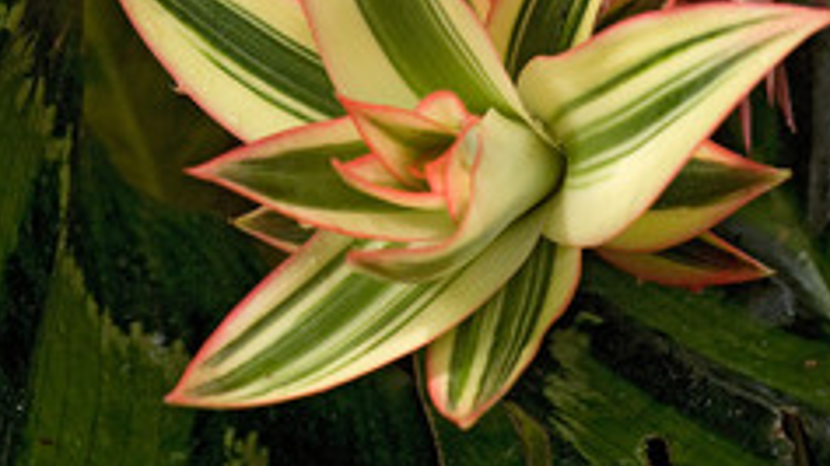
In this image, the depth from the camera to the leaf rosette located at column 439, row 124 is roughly 20.0 in.
